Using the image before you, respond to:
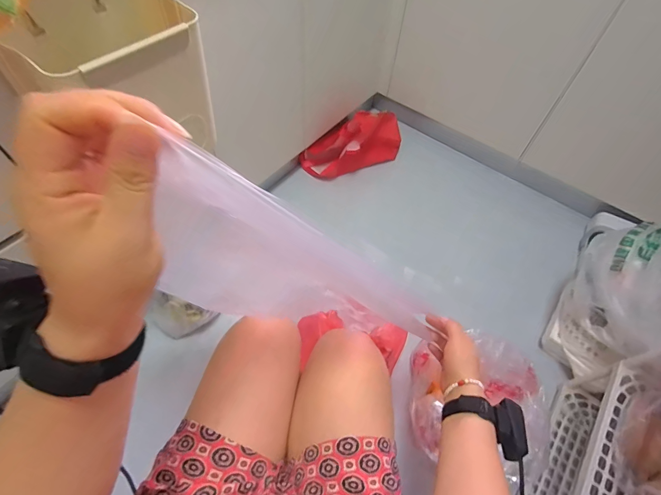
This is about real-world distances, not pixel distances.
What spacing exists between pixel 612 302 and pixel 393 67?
1.081 meters

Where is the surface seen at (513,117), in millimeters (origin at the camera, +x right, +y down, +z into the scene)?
(673, -479, 1278)

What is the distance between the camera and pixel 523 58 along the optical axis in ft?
3.880

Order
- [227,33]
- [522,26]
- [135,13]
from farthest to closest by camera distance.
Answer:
1. [522,26]
2. [227,33]
3. [135,13]

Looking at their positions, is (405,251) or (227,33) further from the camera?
(405,251)

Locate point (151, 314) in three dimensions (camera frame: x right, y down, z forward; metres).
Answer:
(-0.467, 0.173, 0.905)

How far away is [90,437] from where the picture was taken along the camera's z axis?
0.748ft

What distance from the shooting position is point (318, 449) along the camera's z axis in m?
0.455

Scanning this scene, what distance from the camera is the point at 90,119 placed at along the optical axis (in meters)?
0.155

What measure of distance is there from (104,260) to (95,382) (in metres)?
0.086

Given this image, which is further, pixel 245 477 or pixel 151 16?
pixel 151 16

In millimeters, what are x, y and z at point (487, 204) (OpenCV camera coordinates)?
(598, -166, 1327)

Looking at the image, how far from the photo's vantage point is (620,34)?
1.021 m

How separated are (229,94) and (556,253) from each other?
123.0 centimetres

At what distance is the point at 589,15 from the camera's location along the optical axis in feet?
3.374

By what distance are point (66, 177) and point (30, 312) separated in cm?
9.9

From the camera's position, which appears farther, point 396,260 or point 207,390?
point 396,260

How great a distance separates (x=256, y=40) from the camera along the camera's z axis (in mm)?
862

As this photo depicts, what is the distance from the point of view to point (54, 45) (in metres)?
0.511

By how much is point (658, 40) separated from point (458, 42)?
556mm

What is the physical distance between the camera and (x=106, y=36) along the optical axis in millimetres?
563

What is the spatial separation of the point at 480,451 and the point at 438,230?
1.055 meters

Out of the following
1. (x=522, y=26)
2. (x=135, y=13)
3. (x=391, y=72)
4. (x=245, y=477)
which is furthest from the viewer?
(x=391, y=72)
